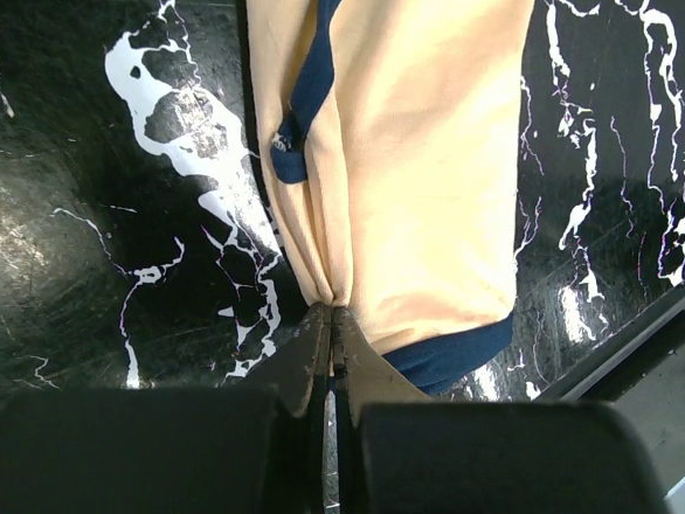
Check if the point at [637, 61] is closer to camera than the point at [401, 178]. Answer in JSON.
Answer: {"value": false}
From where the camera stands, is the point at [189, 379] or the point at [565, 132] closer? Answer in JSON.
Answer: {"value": "point at [189, 379]"}
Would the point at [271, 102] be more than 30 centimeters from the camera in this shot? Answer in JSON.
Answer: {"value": false}
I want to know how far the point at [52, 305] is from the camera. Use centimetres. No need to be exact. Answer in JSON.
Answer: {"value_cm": 12}
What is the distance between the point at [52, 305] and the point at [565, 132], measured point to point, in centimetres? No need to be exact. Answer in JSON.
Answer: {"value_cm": 18}
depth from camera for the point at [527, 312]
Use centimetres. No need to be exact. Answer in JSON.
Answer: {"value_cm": 20}
